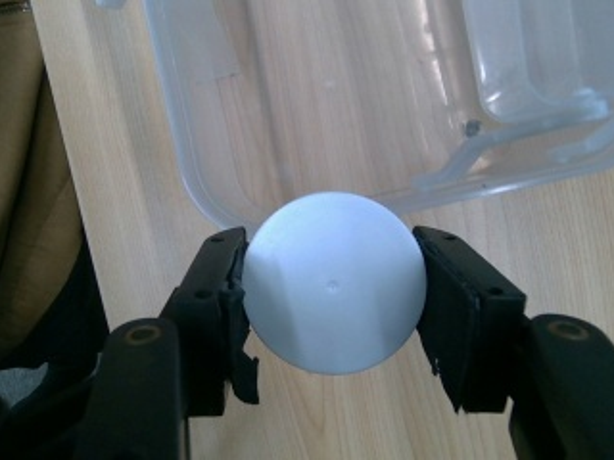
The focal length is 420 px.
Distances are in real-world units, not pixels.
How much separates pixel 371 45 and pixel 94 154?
18.3 centimetres

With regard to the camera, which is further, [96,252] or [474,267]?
[96,252]

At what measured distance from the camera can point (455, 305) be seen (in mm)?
78

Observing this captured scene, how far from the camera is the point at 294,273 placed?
0.090 metres

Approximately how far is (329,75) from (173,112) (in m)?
0.098

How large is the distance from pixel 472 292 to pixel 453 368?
1.6cm

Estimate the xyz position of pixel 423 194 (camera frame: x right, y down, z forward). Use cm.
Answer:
(7.2, -2.2, 26.0)

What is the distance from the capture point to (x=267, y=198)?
0.259m

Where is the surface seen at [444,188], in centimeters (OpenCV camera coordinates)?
(8.5, -2.6, 26.0)

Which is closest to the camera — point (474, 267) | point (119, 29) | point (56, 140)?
point (474, 267)

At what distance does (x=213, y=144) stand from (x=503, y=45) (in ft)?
0.614

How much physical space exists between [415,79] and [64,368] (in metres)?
0.390

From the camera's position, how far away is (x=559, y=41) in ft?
0.844

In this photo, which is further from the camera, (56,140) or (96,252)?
(56,140)

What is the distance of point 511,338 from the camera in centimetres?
7.2

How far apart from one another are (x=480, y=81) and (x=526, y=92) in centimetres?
2.9

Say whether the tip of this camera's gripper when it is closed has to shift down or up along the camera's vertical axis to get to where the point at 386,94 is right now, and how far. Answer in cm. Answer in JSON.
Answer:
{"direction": "up", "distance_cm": 8.9}

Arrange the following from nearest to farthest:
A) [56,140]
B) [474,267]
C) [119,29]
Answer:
[474,267], [119,29], [56,140]

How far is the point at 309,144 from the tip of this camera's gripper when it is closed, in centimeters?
15.6

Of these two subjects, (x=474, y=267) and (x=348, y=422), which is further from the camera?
(x=348, y=422)

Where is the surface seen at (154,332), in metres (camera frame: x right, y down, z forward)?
(-0.025, 0.017, 0.068)

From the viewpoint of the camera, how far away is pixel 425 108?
0.844ft

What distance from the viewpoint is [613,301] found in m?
0.267

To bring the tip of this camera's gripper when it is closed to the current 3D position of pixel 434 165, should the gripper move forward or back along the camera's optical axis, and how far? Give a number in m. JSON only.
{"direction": "forward", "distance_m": 0.147}

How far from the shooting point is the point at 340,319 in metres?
0.090

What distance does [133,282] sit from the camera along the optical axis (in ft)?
0.854

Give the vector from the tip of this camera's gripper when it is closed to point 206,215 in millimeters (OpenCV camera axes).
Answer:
(-68, -15, 146)
